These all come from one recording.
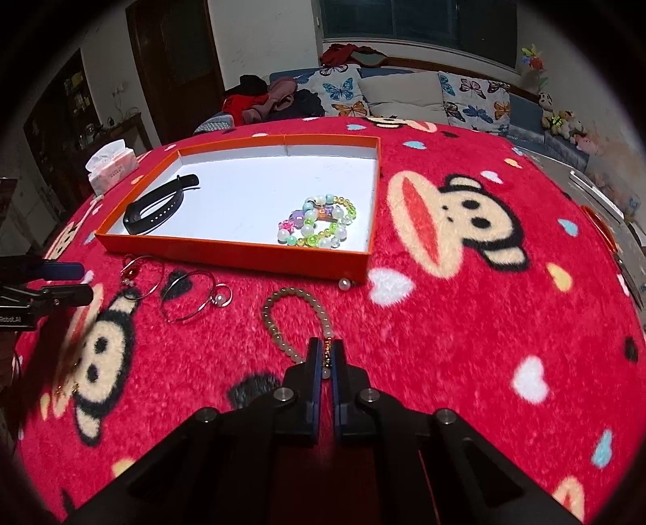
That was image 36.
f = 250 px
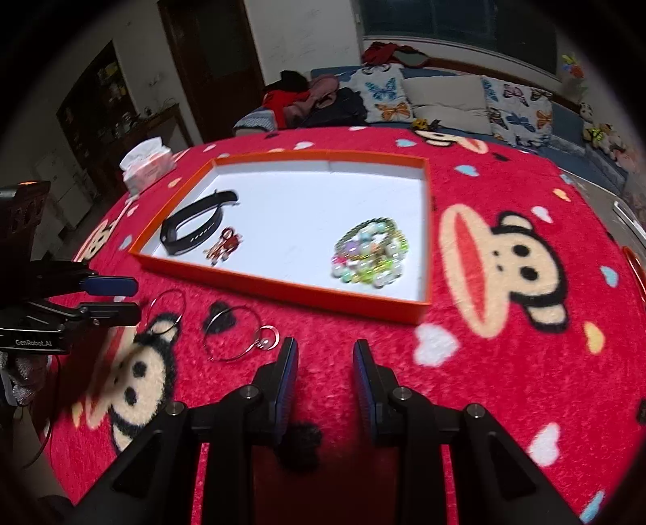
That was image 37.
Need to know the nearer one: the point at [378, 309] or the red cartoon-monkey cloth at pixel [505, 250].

point at [378, 309]

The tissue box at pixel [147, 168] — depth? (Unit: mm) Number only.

386

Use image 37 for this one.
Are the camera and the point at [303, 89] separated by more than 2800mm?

no

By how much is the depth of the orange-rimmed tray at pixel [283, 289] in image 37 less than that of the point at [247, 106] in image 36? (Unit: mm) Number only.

977

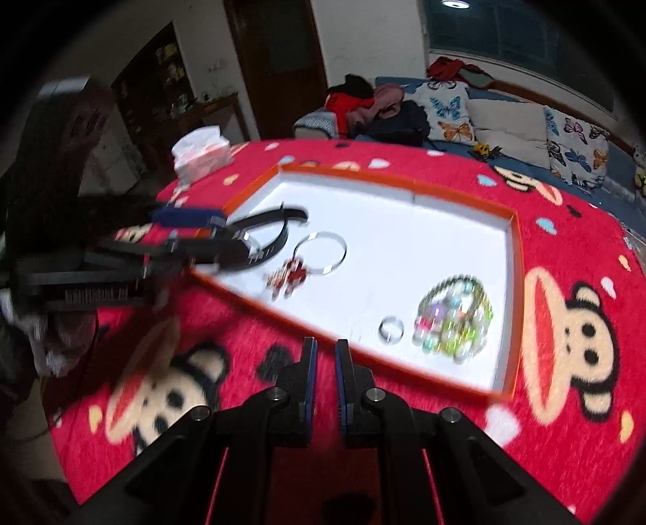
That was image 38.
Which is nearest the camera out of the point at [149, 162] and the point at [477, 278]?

point at [477, 278]

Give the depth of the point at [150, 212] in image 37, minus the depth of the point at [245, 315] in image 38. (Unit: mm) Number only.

132

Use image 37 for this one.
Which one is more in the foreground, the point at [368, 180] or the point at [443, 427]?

point at [443, 427]

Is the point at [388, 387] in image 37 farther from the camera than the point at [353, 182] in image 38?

no

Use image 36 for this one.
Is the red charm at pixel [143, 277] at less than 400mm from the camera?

yes

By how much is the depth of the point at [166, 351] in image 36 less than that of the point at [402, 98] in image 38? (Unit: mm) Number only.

1042

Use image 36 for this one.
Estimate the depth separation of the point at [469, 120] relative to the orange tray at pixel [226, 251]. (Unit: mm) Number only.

1056

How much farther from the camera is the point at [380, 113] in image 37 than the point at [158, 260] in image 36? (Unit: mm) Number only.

1051

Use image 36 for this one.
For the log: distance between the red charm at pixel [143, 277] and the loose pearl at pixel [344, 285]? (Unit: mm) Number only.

180

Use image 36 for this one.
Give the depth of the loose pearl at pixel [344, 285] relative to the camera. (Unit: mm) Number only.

161

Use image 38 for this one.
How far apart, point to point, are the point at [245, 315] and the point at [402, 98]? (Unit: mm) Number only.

1607

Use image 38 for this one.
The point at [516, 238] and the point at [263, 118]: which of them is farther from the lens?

point at [263, 118]

